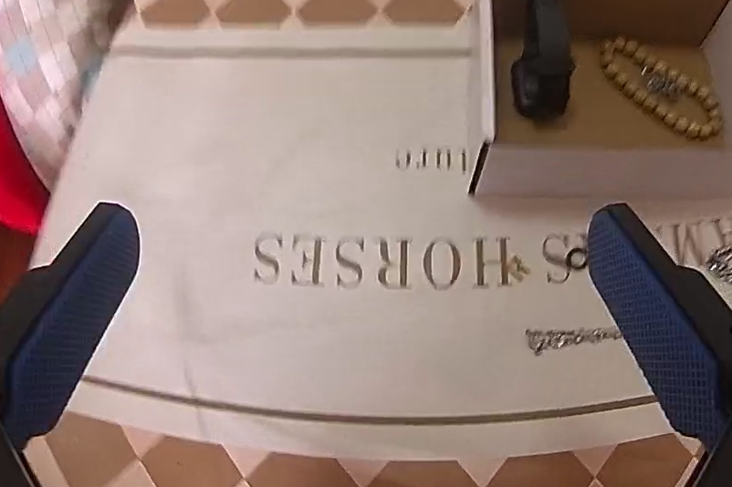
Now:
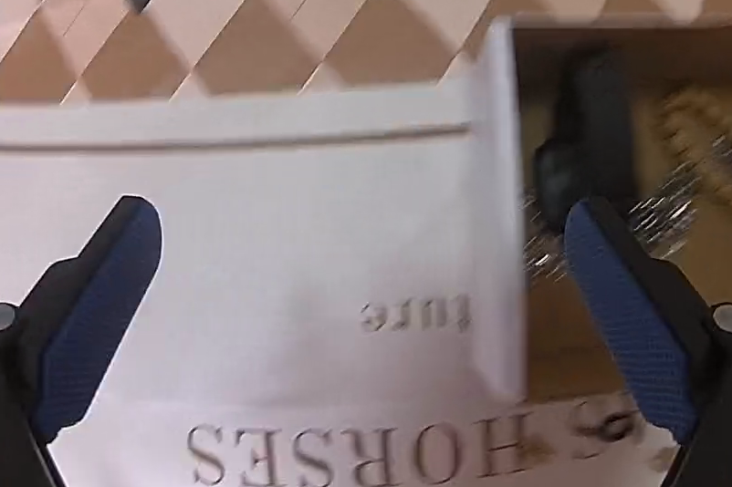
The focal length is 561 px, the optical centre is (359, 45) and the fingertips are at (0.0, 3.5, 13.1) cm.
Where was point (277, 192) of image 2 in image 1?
[343, 82]
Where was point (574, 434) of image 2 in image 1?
[546, 261]
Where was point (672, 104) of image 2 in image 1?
[608, 46]
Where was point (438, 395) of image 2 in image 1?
[444, 216]
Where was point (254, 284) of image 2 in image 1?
[321, 136]
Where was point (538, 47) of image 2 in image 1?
out of view
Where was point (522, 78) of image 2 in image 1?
[497, 2]
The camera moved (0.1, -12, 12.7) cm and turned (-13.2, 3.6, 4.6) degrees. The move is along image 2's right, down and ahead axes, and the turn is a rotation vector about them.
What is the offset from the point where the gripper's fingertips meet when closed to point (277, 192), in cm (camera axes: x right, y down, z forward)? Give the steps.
Same point in image 1: (343, 82)
Lens distortion: small
With the camera's turn undone = (343, 82) rotated by (13.2, -3.6, -4.6) degrees = (305, -46)
Disparity in y = -46 − 192 = -238 px
Pixels from centre = -46 − 45 = -91 px
Depth = (focal length × move down − pixels from centre × move ahead) ÷ disparity = (561 × (-12) − (-91) × 12.7) ÷ (-238) = (-6732 − (-1155.7)) ÷ (-238) = -5576.3 ÷ (-238) = 23.4 cm
Right of the camera ≈ -3.5 cm
Down from the camera ≈ 6.3 cm
From the fingertips = (right, down, depth) − fingertips = (-3.5, 6.3, 23.4) − (0.0, 3.5, 13.1) = (-3.5, 2.8, 10.3) cm
Would closing now pinch that exact spot? no
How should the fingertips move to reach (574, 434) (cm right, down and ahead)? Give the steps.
Same point in image 1: (546, 261)
Lens distortion: too large to triangulate
Depth by eye ≈ 18.1 cm
Right of the camera ≈ 9.1 cm
Down from the camera ≈ 16.4 cm
From the fingertips = (right, down, depth) − fingertips = (9.1, 16.4, 18.1) − (0.0, 3.5, 13.1) = (9.1, 12.9, 5.0) cm
Would closing now pinch that exact spot? no
